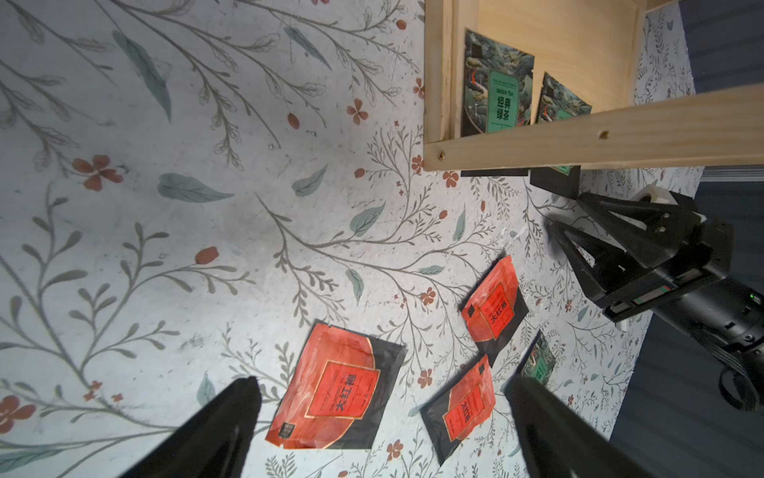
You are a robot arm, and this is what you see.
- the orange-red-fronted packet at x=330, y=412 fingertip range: 0.125m
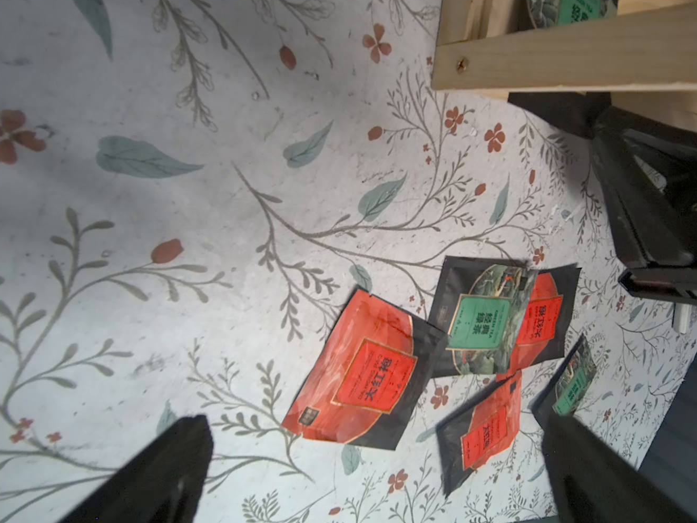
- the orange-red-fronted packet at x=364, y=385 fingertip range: 0.114m
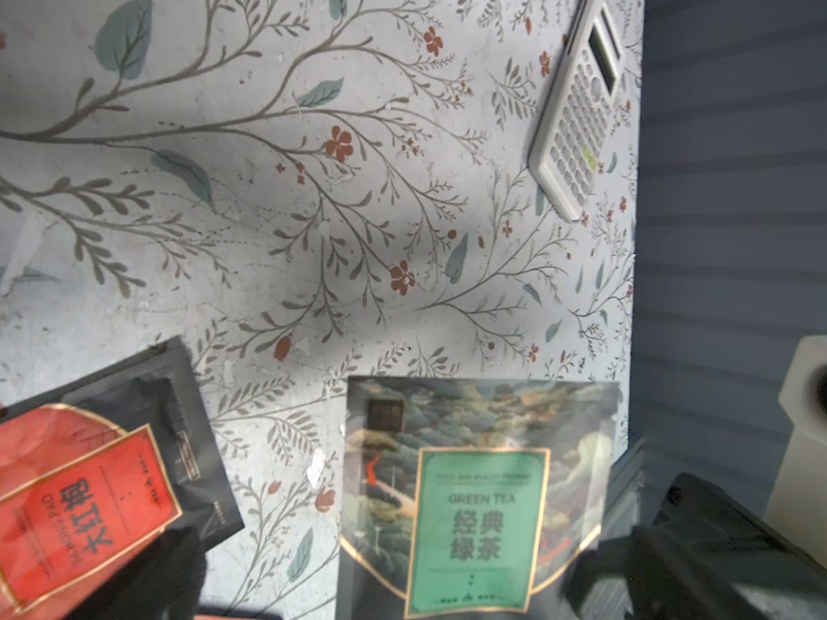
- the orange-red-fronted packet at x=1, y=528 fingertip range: 0.130m
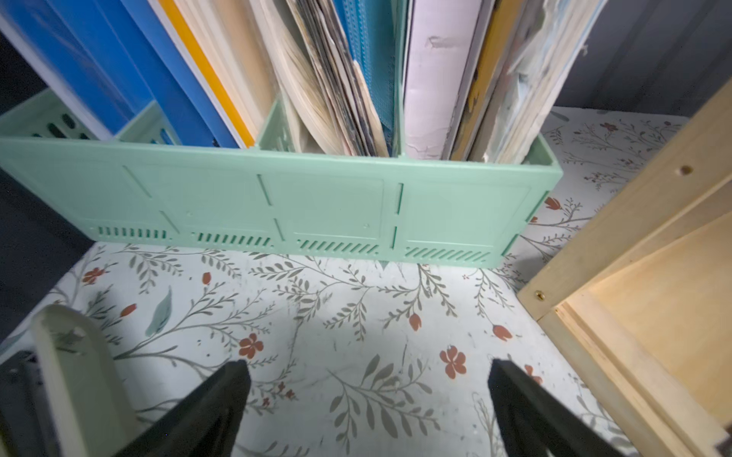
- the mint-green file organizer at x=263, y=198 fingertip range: 0.113m
